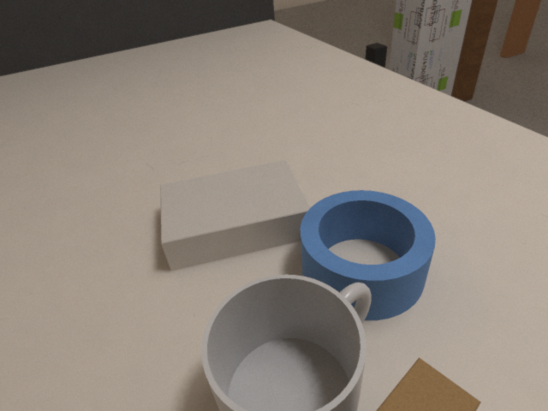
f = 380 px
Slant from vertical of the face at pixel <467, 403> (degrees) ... 90
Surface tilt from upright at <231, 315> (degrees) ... 0
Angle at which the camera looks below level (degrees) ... 39
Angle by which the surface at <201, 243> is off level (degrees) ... 90
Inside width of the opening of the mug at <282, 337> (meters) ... 0.08
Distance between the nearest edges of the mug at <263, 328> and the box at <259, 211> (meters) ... 0.10
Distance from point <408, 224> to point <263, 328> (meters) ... 0.15
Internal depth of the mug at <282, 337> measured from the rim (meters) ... 0.07
